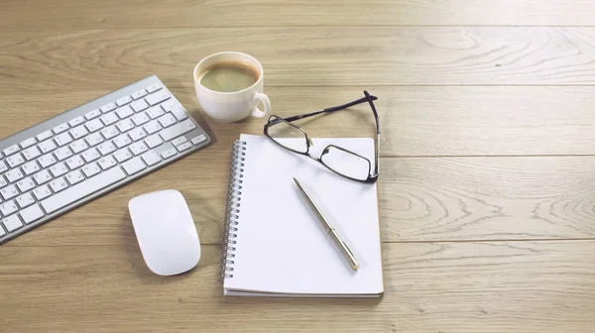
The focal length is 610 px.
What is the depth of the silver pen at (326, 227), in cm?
79.8
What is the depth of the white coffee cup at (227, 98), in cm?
91.3
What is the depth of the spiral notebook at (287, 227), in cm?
81.3
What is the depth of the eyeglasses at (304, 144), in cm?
90.3
